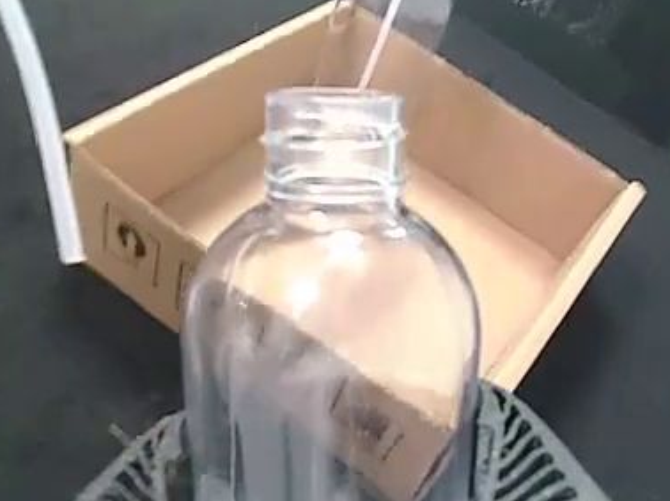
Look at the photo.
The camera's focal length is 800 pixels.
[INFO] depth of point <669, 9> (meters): 0.549
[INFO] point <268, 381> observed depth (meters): 0.104
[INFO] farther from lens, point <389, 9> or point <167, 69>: point <167, 69>
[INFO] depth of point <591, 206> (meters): 0.323
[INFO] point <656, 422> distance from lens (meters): 0.295
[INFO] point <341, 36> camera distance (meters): 0.311
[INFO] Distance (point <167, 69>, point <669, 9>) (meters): 0.369
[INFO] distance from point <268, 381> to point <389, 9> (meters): 0.214
